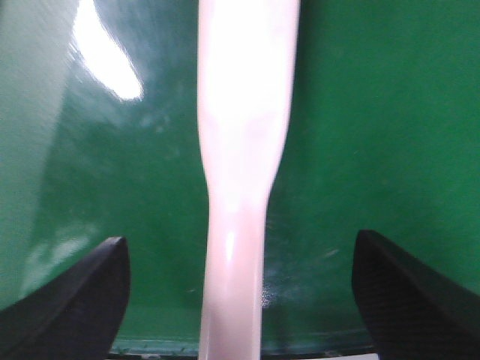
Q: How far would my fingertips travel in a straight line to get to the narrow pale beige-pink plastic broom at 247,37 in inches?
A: 3 inches
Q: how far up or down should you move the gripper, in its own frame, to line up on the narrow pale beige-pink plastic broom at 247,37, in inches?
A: 3 inches up
